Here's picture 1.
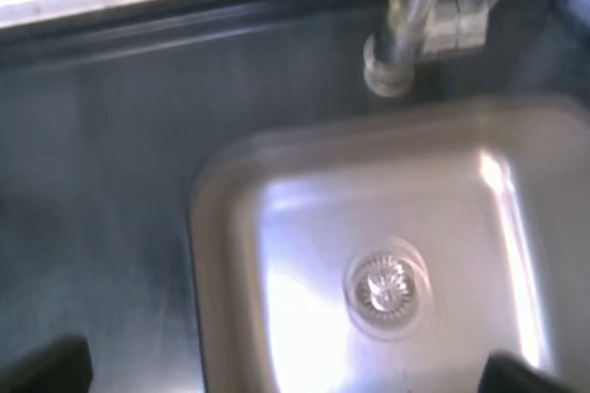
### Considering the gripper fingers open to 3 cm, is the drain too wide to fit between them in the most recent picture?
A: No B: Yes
B

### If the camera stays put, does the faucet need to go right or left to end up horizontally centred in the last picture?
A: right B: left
B

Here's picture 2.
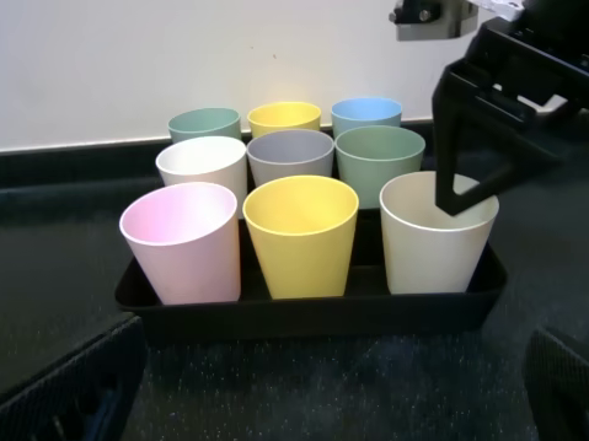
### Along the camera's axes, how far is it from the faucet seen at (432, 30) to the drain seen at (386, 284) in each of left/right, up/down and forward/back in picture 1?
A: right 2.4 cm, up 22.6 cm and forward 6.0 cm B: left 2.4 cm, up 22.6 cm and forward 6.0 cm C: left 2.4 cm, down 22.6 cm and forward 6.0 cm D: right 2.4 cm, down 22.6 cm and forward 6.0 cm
C

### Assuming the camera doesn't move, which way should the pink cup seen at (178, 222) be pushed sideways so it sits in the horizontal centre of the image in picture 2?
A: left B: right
B

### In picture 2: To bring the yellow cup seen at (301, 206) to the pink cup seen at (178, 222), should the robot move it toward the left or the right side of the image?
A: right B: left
B

